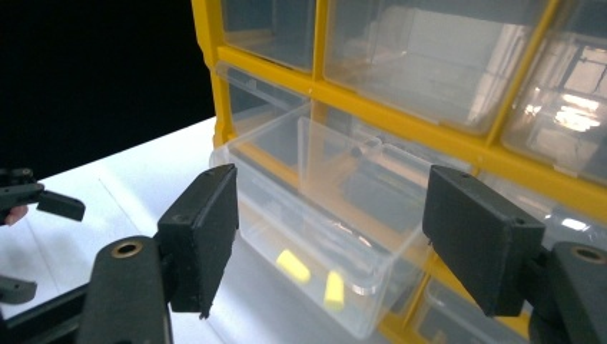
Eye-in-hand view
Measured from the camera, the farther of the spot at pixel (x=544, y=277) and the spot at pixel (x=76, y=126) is the spot at pixel (x=76, y=126).
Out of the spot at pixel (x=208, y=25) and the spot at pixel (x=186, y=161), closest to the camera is the spot at pixel (x=208, y=25).
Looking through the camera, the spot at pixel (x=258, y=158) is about 8.4 in away.
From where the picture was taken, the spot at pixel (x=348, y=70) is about 8.3 in away.
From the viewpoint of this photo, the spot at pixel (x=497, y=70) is 6.0 in away.
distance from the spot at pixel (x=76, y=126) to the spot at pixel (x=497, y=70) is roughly 42.3 in
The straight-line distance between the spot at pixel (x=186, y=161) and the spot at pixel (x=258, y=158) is 13.1 in.
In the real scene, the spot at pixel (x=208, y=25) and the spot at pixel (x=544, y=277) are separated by 11.6 in, point to point.
